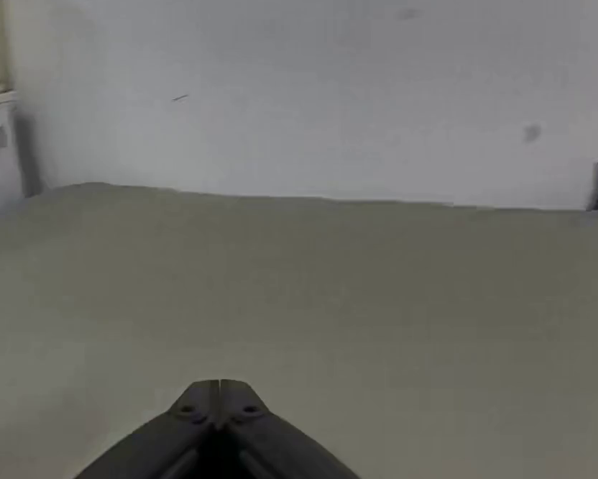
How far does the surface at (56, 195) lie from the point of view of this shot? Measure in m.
1.204
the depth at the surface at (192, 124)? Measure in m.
1.080
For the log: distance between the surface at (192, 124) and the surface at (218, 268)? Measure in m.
0.519
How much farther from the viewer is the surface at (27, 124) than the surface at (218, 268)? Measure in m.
0.399
